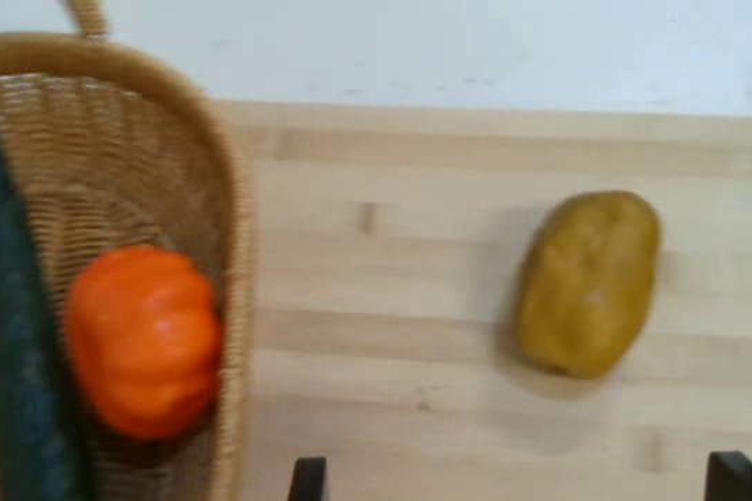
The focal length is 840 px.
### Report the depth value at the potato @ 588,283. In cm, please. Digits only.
36.5

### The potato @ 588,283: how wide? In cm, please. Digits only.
5.8

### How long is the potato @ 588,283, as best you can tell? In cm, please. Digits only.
8.7

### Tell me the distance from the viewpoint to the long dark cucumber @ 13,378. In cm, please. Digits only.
36.0

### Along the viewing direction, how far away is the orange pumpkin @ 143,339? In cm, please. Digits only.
34.0

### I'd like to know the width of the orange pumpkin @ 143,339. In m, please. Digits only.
0.068

